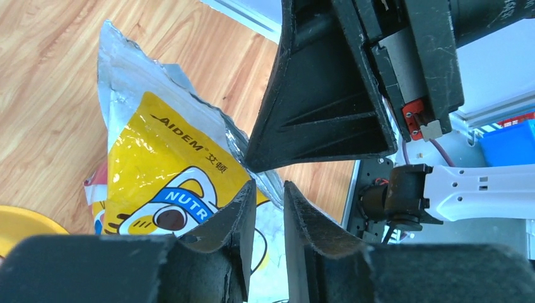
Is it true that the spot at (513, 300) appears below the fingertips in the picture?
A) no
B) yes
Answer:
B
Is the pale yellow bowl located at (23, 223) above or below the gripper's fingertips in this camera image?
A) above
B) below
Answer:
B
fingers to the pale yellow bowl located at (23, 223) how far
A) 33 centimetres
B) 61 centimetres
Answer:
A
